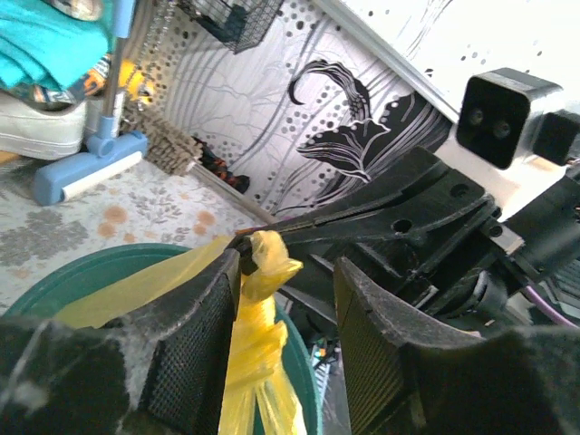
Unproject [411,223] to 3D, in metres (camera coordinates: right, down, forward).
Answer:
(0.062, 0.000, 0.178)

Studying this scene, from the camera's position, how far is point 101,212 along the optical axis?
0.628 m

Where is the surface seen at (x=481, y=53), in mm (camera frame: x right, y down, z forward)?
(353, -314, 641)

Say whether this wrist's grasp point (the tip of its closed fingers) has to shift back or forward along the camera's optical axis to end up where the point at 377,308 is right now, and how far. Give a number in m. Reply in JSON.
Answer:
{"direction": "back", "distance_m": 0.060}

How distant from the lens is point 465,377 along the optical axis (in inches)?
1.82

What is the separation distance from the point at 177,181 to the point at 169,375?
768mm

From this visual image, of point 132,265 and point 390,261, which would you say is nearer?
point 390,261

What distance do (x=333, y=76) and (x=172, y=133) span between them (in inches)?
14.62

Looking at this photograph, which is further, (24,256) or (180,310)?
(24,256)

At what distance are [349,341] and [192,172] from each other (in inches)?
30.58

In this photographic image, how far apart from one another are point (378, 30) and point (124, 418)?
2.505 ft

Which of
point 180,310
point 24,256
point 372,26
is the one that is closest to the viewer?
point 180,310

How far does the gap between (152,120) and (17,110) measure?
0.945 feet

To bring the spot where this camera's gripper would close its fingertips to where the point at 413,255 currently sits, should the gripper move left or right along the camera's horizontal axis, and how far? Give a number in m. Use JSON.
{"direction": "right", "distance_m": 0.068}

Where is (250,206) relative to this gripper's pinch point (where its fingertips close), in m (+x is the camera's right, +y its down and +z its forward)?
(-0.093, -0.057, 0.706)

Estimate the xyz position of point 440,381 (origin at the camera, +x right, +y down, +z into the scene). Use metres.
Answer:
(0.023, 0.024, 0.052)

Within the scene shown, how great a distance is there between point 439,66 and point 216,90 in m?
0.494

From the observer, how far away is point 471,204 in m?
0.177

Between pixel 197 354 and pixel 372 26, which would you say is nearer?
pixel 197 354

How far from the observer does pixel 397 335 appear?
0.069m

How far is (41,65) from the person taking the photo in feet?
1.340

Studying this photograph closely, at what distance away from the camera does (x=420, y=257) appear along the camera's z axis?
18.7 cm

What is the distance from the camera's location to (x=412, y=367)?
56 mm

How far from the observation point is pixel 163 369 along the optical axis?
63mm

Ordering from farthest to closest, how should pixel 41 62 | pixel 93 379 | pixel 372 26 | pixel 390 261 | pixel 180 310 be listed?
pixel 372 26 > pixel 41 62 > pixel 390 261 > pixel 180 310 > pixel 93 379

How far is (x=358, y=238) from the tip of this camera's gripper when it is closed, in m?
0.044

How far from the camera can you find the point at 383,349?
7.2 centimetres
